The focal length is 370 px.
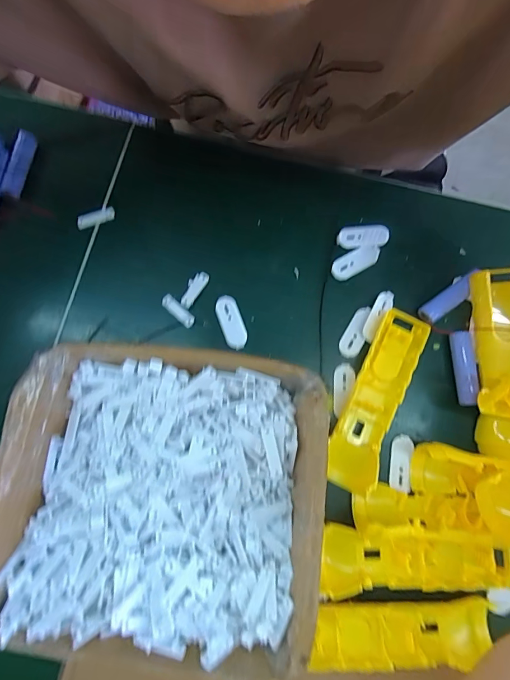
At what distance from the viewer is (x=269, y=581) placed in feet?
0.87

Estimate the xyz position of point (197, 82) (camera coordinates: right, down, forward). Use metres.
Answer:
(-0.040, -0.178, 0.254)

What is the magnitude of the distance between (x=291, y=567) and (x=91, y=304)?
28.6 centimetres

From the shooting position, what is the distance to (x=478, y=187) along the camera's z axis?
1.29 metres

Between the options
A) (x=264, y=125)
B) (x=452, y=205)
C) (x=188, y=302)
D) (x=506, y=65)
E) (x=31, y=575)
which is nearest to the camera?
(x=506, y=65)

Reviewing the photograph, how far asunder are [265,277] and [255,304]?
0.102 ft

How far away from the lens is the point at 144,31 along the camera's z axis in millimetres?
209

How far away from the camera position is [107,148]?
448 mm

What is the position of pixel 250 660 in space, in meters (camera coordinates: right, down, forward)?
(-0.004, 0.217, 0.257)

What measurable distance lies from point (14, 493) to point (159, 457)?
0.10 meters

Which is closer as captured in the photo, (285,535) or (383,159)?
(285,535)

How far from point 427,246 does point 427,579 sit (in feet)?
1.00

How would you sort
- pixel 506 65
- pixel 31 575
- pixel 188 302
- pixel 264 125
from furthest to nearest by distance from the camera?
pixel 188 302 > pixel 264 125 > pixel 31 575 > pixel 506 65

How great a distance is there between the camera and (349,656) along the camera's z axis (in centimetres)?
29.9

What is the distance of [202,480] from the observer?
0.29m

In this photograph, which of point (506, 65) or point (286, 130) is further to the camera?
point (286, 130)

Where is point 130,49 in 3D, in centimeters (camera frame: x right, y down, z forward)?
(-7.6, -17.7, 22.2)

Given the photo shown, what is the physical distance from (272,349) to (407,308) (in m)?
0.14

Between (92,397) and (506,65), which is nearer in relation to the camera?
(506,65)

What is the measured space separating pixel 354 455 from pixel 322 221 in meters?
0.23

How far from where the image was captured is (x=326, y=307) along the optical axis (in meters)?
0.36

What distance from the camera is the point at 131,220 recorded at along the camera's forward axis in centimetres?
37.7

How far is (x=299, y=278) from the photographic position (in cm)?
36.9
